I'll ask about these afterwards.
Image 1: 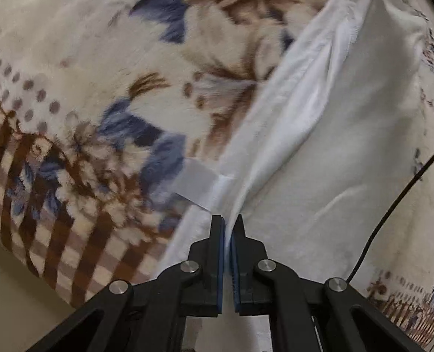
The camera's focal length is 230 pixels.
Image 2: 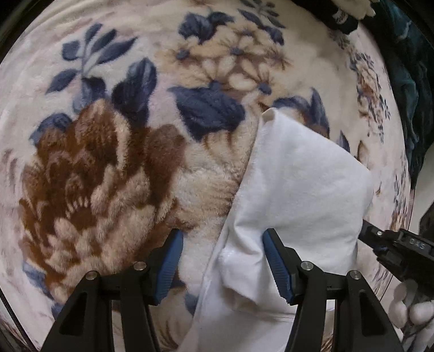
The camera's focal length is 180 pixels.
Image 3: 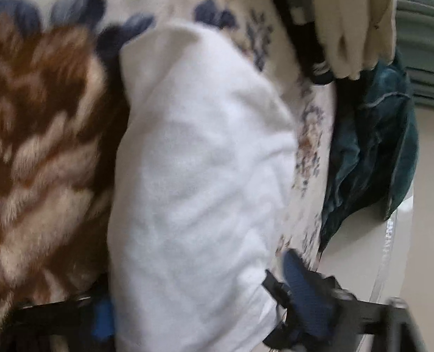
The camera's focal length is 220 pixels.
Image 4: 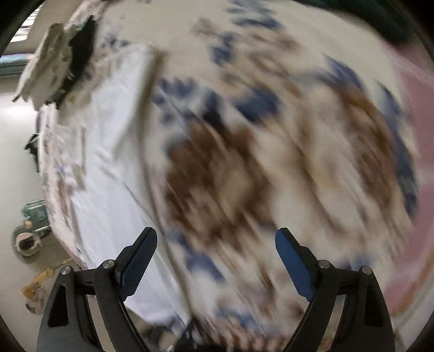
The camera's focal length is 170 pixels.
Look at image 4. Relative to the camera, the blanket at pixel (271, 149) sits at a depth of 16 centimeters.
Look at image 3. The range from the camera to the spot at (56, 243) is 7 centimeters.
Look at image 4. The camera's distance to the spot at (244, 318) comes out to 22 centimeters.
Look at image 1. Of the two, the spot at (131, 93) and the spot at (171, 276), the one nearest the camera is the spot at (171, 276).
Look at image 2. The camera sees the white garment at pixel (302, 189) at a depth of 11 centimeters.
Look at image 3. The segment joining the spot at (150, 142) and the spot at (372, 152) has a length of 74 centimeters.
